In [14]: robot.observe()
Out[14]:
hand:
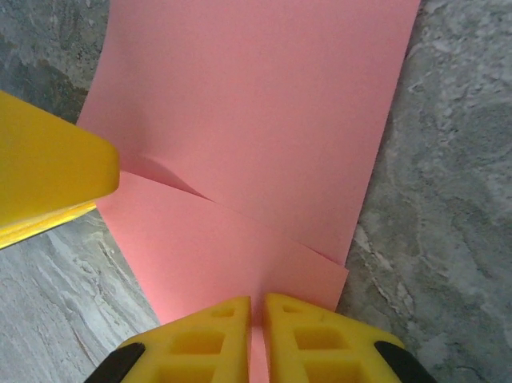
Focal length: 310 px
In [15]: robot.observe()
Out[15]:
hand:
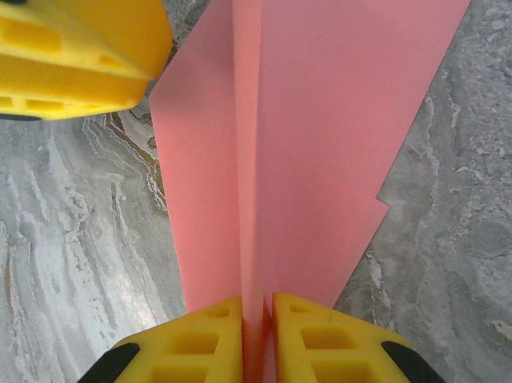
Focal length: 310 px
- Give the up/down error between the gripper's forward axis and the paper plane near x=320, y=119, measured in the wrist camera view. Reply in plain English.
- 0.048 m up in the wrist view.
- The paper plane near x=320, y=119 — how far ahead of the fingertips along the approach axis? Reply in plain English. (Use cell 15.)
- Estimated 0.041 m.
